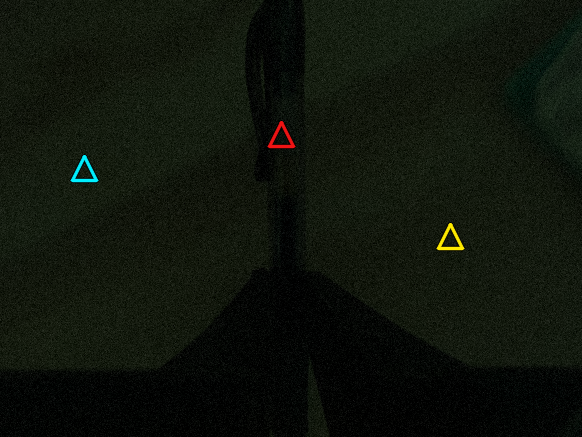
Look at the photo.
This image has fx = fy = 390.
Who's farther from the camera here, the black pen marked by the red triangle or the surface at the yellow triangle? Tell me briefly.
It's the surface at the yellow triangle.
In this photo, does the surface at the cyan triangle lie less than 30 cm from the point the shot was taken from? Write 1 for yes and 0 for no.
1
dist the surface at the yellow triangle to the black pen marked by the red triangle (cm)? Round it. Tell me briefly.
~9 cm
